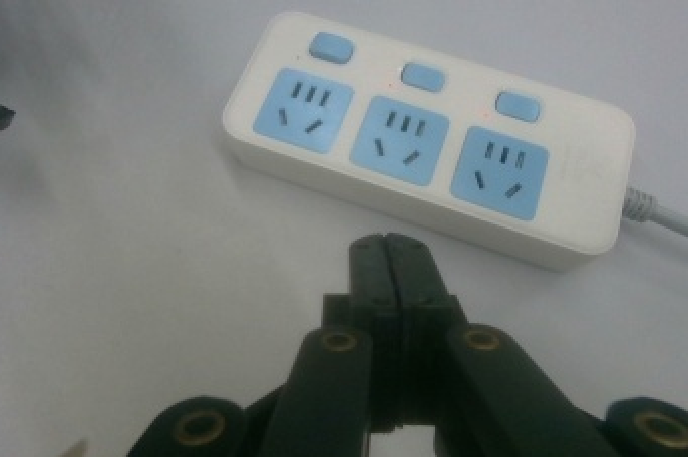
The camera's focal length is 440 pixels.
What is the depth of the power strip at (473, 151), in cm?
18.2
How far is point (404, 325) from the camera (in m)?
0.080
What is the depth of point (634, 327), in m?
0.190
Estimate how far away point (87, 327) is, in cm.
18.5
